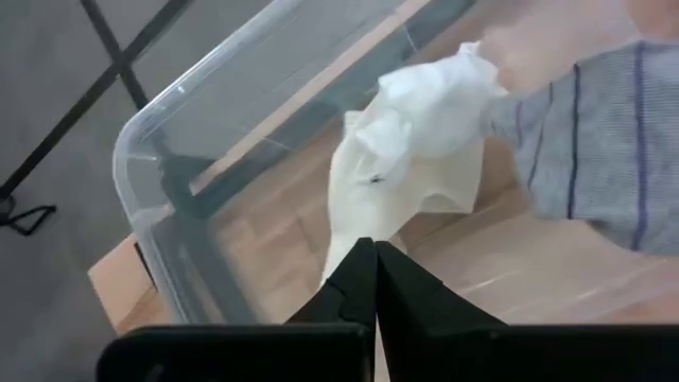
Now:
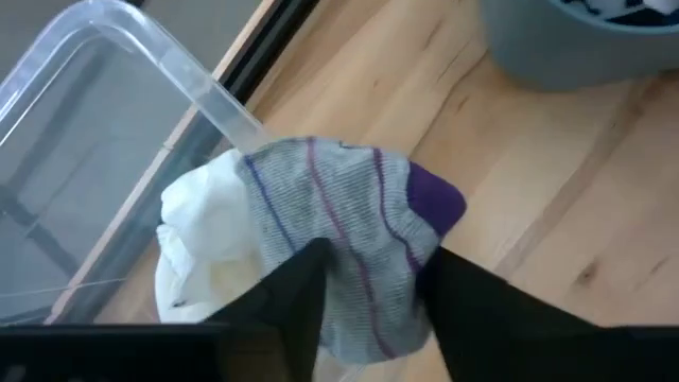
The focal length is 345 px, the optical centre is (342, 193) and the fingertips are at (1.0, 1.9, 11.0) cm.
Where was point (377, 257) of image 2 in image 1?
out of view
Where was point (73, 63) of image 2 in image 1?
out of view
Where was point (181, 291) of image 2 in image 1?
[388, 168]
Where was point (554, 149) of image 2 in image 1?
out of view
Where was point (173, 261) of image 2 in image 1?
[369, 142]
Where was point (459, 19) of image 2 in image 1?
out of view
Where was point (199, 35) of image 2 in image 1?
out of view
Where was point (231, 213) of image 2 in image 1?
[465, 110]
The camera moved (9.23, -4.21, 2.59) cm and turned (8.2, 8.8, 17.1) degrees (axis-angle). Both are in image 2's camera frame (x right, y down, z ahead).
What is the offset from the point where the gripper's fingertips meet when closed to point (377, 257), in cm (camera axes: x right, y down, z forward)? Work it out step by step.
Match in image 1: out of view, so can't triangulate
Depth by eye ≈ 9.9 cm
Right of the camera = (x − centre x) × depth / focal length = (377 − 342) × 9.9 / 345 = 1.0 cm
Down from the camera = (y − centre y) × depth / focal length = (257 − 193) × 9.9 / 345 = 1.8 cm
Offset = (right, down, depth) − fingertips = (1.0, 1.8, 9.9) − (1.0, 1.9, 11.0) = (0.0, -0.1, -1.1) cm
Between the fingers? yes
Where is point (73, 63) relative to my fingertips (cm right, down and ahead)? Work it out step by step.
Match in image 1: out of view, so can't triangulate
Depth by eye ≈ 14.3 cm
Right of the camera ≈ -11.3 cm
Down from the camera ≈ -5.5 cm
Offset = (right, down, depth) − fingertips = (-11.3, -5.5, 14.3) − (1.0, 1.9, 11.0) = (-12.3, -7.4, 3.3) cm
Between the fingers? no
